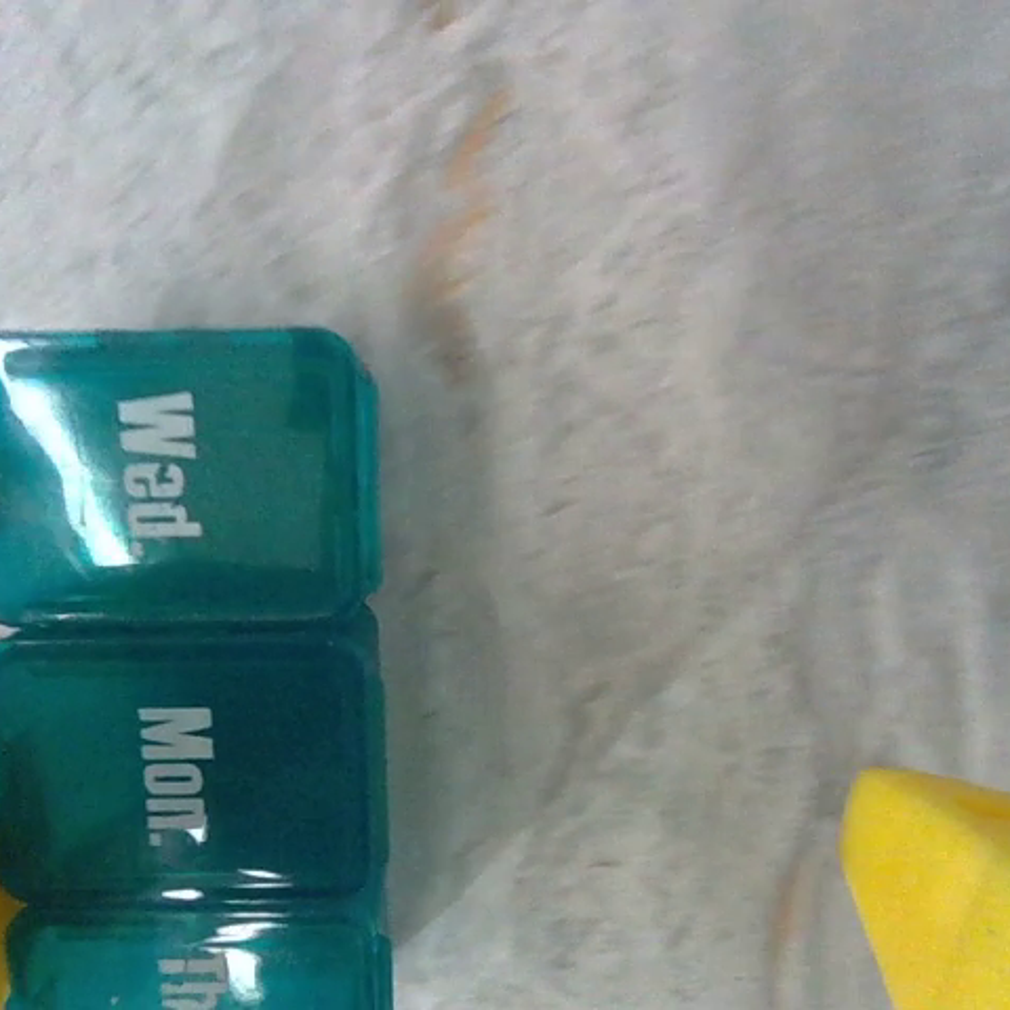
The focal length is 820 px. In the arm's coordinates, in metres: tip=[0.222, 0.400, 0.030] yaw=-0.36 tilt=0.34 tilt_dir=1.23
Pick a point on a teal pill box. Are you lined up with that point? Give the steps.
Teal pill box: pixel (169, 674)
Going straight down, the gripper lands at: (443, 770)
Offset right in the picture ≈ -0.028 m
Offset up in the picture ≈ 0.020 m
Picture right, in the arm's axes = (cos(yaw), sin(yaw)) = (cos(-0.36), sin(-0.36)) = (0.936, -0.352)
Picture up, in the arm's axes = (-sin(yaw), cos(yaw)) = (0.352, 0.936)
Move = offset right × picture right + offset up × picture up = -0.028 × (0.936, -0.352) + 0.020 × (0.352, 0.936) = (-0.019, 0.029) m
Target = tip + move = (0.222, 0.400) + (-0.019, 0.029) = (0.203, 0.429) m
Length of the move = √((-0.019)² + 0.029²) = 0.035 m
Lined up (within 0.02 m)? 0.035 ≥ 0.02, so no
